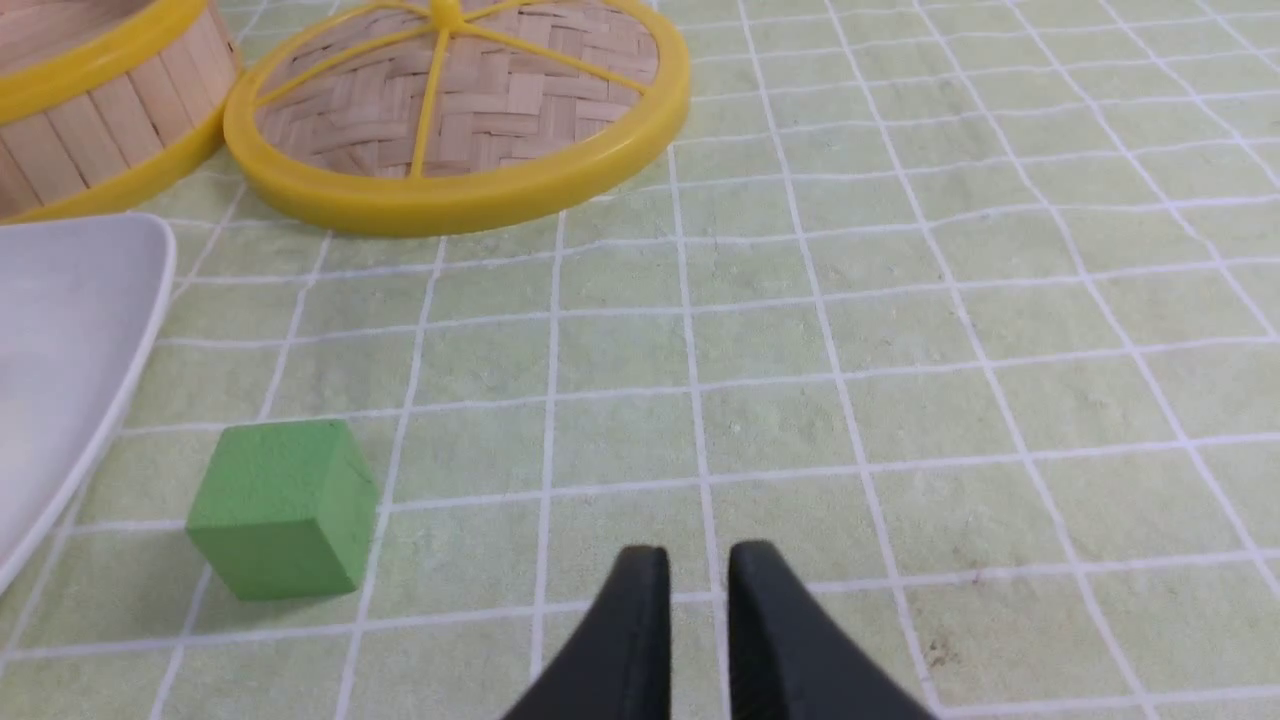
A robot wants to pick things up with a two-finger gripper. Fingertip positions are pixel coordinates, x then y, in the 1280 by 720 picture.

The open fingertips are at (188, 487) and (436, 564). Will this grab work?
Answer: Yes

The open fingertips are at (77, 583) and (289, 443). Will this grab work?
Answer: No

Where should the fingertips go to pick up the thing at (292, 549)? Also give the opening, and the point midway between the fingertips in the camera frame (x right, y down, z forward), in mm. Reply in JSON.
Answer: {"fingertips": [[191, 607], [396, 459]], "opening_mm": 67, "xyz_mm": [-103, 44, 260]}

